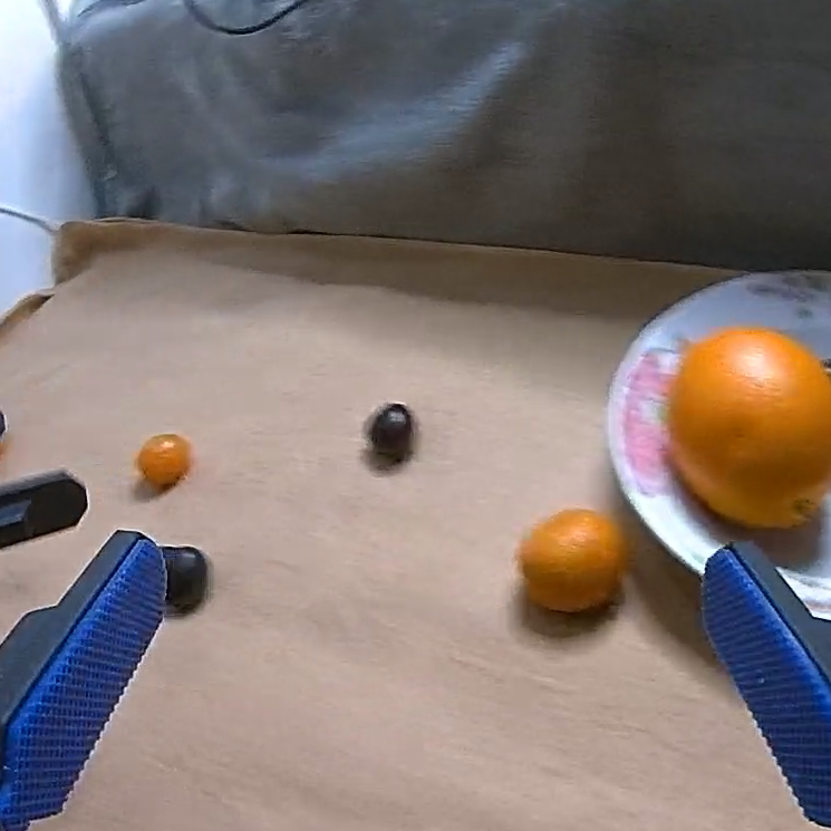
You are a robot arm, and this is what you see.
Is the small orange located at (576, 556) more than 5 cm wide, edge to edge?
No.

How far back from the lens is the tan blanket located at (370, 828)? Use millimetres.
176 mm.

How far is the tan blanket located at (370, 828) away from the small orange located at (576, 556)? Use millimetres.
111 mm.

